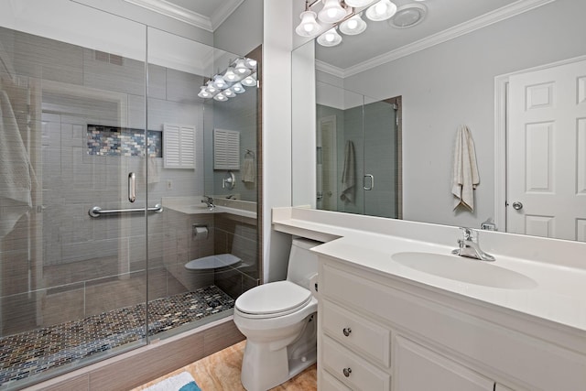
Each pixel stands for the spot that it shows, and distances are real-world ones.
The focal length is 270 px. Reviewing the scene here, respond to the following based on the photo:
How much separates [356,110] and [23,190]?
2176 millimetres

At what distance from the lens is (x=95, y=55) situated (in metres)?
1.88

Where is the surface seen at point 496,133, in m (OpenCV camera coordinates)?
(0.87, -0.26, 1.13)

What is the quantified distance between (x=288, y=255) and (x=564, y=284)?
159 cm

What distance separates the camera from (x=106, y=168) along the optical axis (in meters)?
1.95

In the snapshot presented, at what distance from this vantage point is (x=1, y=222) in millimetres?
1632

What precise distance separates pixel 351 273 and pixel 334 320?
24 cm

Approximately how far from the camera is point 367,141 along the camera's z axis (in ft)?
5.51

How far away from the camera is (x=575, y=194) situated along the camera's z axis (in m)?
0.98

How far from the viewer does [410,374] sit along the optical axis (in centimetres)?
88

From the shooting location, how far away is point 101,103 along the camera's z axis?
6.21ft

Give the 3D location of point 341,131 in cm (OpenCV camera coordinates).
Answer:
(34, -45, 188)

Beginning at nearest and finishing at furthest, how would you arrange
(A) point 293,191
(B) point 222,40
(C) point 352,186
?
(C) point 352,186 → (A) point 293,191 → (B) point 222,40

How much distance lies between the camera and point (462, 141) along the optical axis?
1.24 m

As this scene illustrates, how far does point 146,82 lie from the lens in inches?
79.4

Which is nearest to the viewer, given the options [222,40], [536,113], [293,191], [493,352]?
[493,352]

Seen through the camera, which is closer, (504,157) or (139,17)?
(504,157)

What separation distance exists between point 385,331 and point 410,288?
202mm

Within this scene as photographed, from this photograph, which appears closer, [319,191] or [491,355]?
[491,355]

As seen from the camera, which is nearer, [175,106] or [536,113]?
[536,113]

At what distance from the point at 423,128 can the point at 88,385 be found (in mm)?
2157

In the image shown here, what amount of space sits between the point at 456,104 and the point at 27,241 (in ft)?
8.69

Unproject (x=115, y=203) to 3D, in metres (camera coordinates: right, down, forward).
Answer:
(-1.33, 0.06, 2.00)
